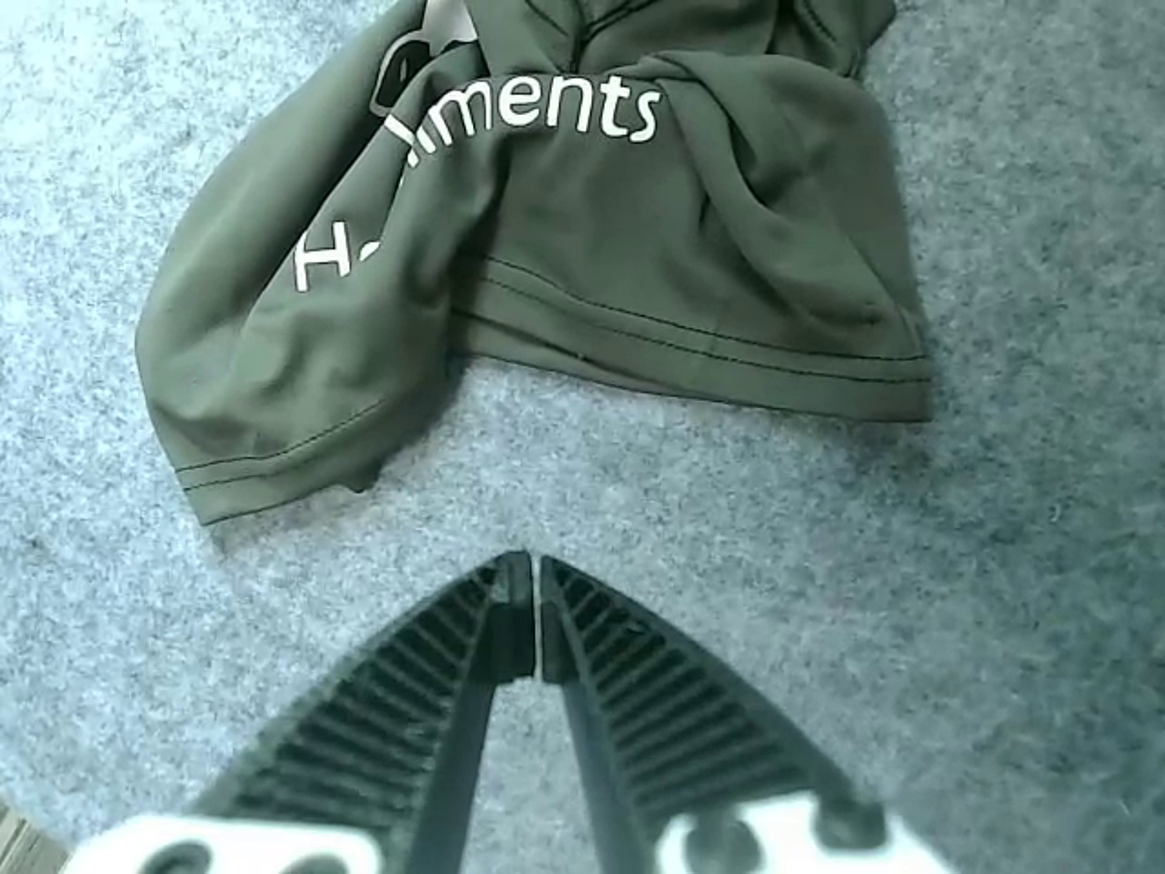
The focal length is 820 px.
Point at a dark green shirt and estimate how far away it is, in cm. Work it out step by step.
Pixel: (548, 239)
Endpoints: (153, 285), (897, 175)
Apparent size = √((897 - 153)² + (285 - 175)²) = 752 px
Actual size ≈ 22.3 cm
Depth = focal length × actual size / apparent size = 820 × 22.3 / 752 = 24.3 cm
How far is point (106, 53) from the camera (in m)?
0.28
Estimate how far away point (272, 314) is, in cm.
23.8
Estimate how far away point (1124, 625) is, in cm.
23.0
